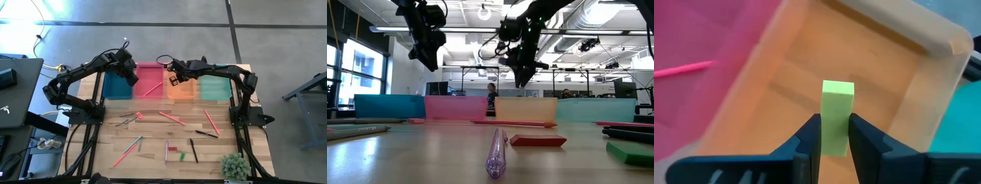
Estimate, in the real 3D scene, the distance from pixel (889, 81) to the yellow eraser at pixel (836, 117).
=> 14.9 cm
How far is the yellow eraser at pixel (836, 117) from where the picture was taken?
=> 10.2 cm
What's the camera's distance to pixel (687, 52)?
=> 20.7 cm
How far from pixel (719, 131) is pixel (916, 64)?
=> 27.2 cm
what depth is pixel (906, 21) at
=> 18.6 cm
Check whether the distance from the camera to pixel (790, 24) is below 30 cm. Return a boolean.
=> true
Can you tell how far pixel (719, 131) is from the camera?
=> 20.4 cm
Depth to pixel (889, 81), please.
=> 22.2 cm
